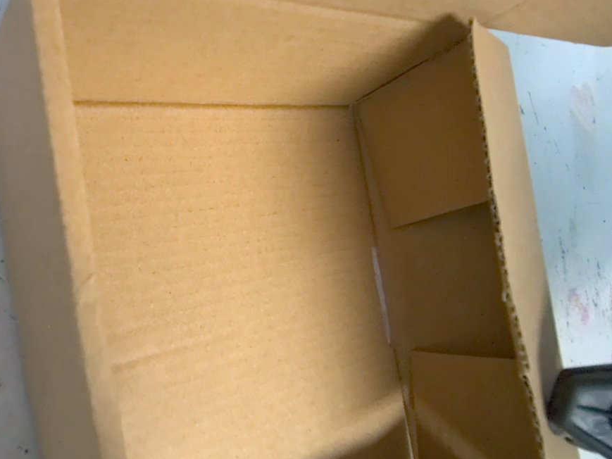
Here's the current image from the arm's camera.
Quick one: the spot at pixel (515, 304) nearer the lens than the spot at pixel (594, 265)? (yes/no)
yes
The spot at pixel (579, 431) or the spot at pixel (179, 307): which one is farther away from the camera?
the spot at pixel (579, 431)
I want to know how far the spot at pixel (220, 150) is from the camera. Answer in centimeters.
roughly 15.9 cm
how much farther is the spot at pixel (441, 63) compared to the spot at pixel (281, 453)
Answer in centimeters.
roughly 2.9 cm
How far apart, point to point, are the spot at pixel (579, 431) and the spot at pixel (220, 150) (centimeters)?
roughly 14.0 cm
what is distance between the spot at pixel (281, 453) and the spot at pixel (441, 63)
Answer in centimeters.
roughly 13.6 cm
